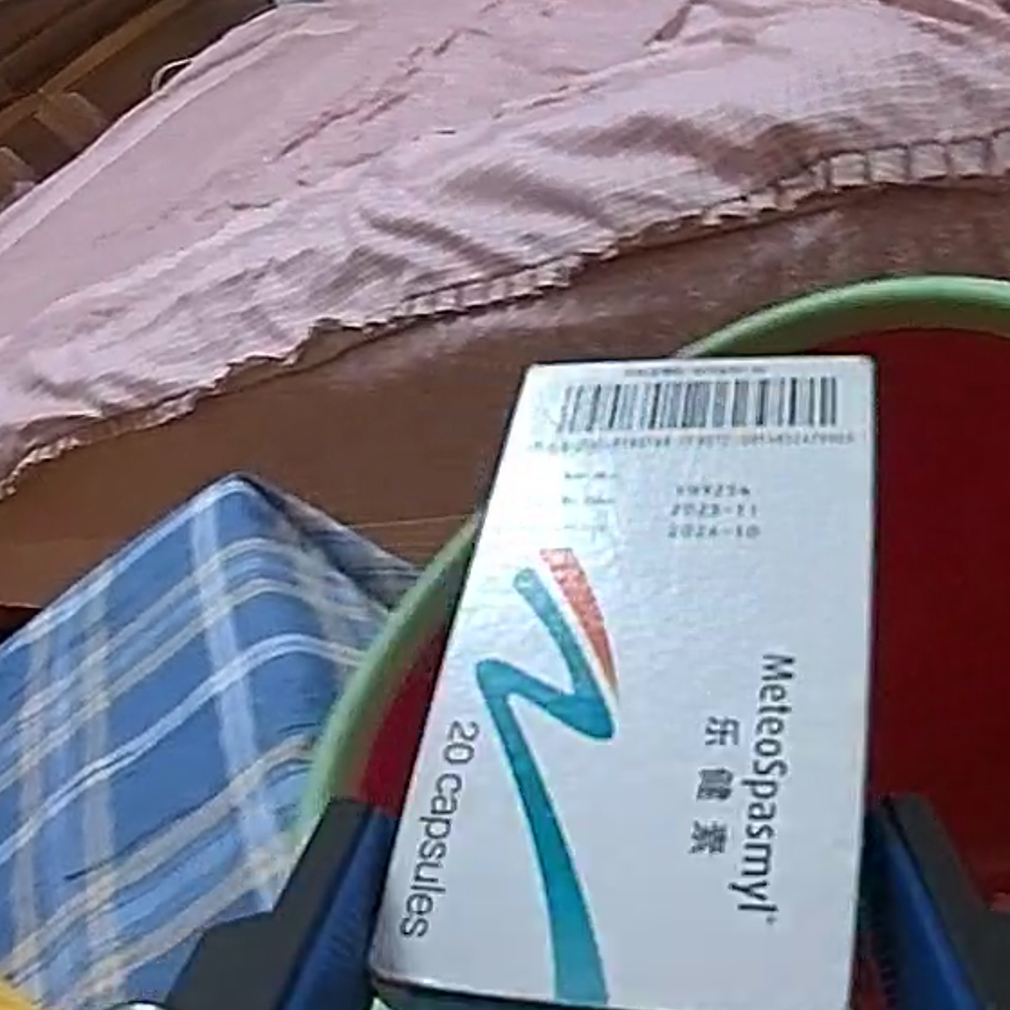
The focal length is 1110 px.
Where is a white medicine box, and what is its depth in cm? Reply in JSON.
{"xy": [657, 709], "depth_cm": 11.6}
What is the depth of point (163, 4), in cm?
248.0
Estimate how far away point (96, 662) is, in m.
0.43
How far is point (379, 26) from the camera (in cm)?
193.0
